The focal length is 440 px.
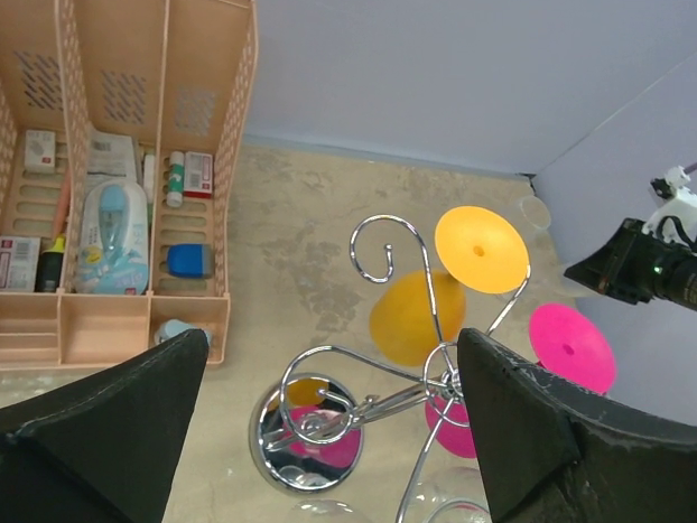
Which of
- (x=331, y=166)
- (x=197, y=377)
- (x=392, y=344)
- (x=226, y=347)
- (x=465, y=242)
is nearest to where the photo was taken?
(x=197, y=377)

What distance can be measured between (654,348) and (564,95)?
19.28 inches

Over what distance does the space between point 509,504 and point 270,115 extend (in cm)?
69.6

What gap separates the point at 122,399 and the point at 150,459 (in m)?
0.02

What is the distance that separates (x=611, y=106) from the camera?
0.84 meters

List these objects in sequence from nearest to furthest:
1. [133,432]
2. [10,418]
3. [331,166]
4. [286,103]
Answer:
[10,418]
[133,432]
[286,103]
[331,166]

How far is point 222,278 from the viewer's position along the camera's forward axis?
20.73 inches

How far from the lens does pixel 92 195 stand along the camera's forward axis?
52.6 centimetres

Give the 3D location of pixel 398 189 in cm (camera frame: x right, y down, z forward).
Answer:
(9.2, -13.1, 80.1)

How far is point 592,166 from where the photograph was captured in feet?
2.94

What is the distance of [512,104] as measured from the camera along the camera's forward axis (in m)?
0.78

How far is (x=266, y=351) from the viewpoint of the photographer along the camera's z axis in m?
0.58

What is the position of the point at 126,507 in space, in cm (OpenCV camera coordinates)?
(-4.9, 5.4, 9.4)

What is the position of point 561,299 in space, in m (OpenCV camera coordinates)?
(0.427, 0.076, 0.859)

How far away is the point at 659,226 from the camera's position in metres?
0.50

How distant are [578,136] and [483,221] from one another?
0.73 meters

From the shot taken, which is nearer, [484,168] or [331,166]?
[331,166]

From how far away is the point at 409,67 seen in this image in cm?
66.8

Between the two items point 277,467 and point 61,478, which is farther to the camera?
point 277,467

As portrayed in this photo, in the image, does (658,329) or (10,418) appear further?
(658,329)

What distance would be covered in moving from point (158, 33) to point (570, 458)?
530mm

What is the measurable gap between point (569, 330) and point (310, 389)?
1.095 ft

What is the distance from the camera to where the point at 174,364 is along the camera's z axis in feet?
0.39
